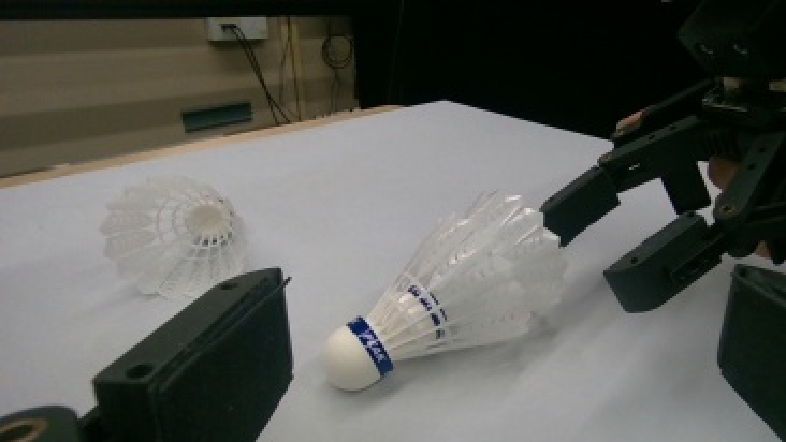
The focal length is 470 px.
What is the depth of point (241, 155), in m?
0.43
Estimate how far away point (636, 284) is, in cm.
18.1
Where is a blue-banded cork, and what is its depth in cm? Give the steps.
Pixel: (359, 352)
Edges: (327, 374), (381, 339)
Span in the image = sqrt((381 - 327)**2 + (374 - 339)**2) = 64 px
Actual span ~ 2.7 cm
Depth = focal length * actual span / span in the image = 470 * 2.7 / 64 = 19.8 cm
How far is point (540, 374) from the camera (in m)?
0.21
